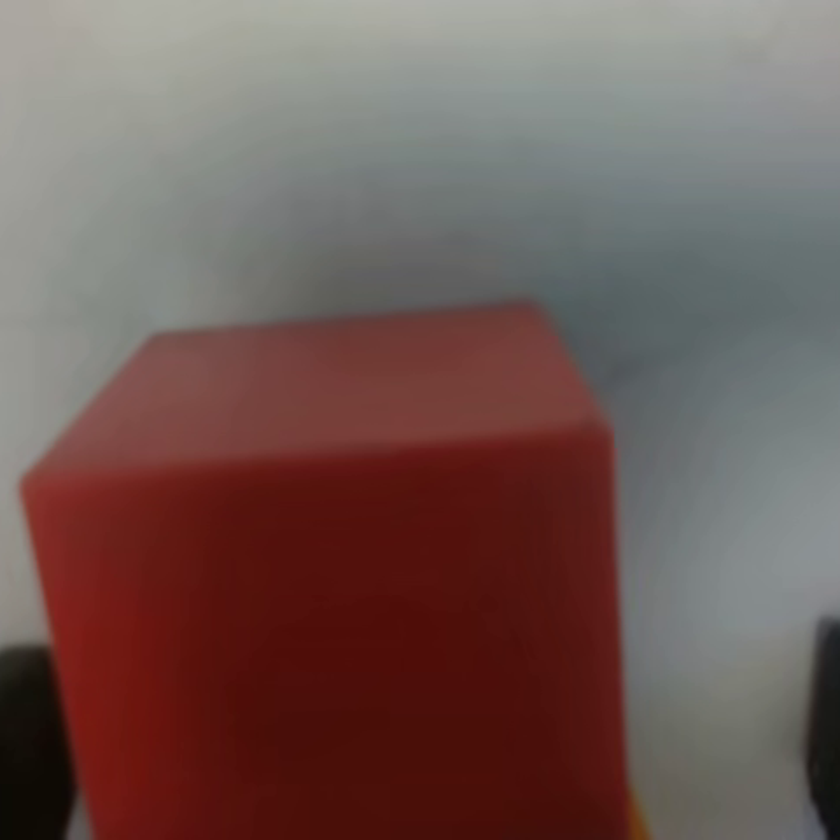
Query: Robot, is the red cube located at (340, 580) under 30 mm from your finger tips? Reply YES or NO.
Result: NO
